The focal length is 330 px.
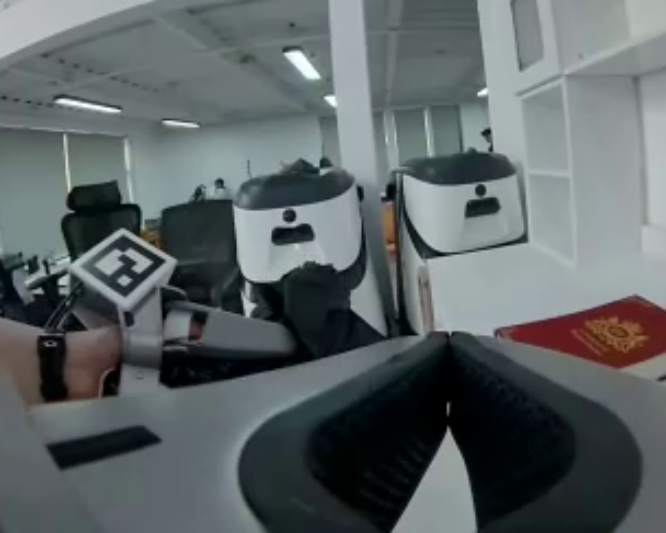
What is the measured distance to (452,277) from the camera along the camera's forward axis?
2.902 ft

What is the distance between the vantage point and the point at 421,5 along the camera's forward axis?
90.20 inches

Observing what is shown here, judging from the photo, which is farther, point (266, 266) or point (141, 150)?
point (141, 150)

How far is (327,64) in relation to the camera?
3778 millimetres

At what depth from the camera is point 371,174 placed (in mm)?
1988

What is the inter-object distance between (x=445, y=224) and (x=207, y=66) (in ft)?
13.050

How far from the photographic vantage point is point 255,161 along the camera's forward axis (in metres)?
5.969

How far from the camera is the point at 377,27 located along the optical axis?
2.768 meters

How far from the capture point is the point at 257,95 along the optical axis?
500.3 centimetres

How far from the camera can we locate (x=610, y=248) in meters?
0.670

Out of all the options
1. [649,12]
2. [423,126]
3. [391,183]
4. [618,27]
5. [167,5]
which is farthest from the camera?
[423,126]

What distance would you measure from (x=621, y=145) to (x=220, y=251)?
1829mm

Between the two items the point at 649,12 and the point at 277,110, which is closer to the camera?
the point at 649,12

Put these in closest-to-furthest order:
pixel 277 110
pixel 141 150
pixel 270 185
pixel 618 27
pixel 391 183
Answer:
1. pixel 618 27
2. pixel 270 185
3. pixel 391 183
4. pixel 277 110
5. pixel 141 150

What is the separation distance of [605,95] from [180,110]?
5.997m

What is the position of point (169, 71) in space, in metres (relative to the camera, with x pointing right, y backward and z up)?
(-2.259, -3.850, 2.296)

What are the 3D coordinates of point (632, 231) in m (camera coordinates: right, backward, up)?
(0.777, -0.648, 0.046)

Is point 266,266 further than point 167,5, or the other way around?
point 167,5

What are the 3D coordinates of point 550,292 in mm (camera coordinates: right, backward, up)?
(470, -643, -83)

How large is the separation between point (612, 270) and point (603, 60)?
51.3cm

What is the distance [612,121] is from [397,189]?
109.8cm

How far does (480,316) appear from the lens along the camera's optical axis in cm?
64.9

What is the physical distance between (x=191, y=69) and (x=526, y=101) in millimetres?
4359
